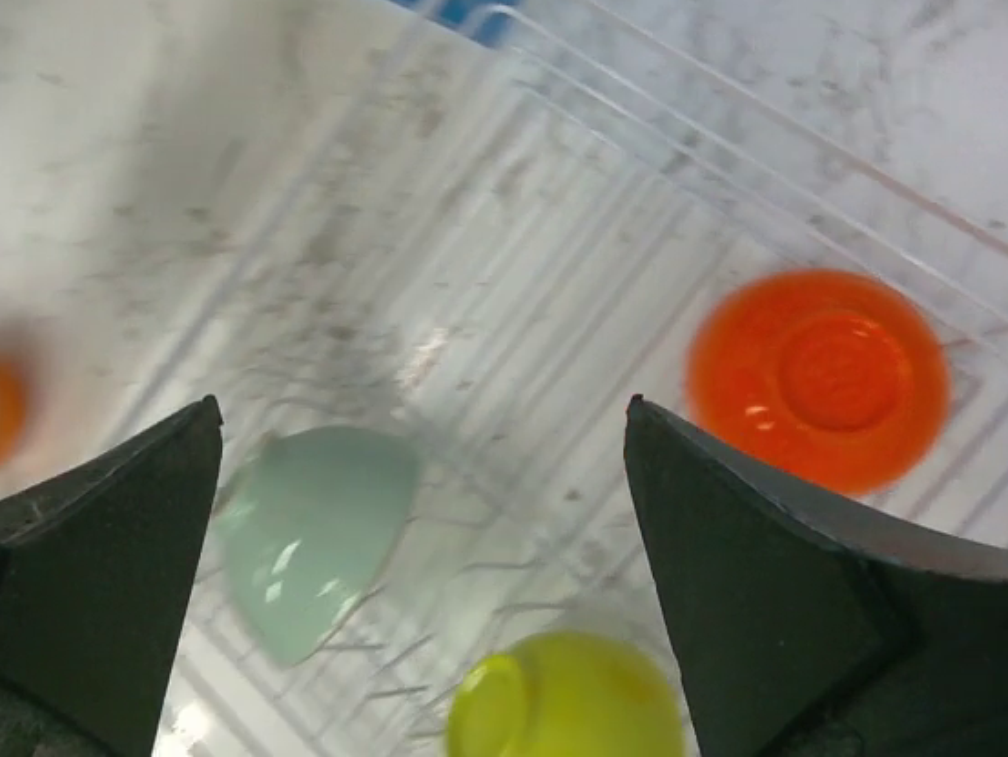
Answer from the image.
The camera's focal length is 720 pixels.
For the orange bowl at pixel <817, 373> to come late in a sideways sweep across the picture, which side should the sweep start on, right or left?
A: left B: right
A
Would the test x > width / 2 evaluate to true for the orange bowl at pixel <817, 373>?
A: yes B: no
A
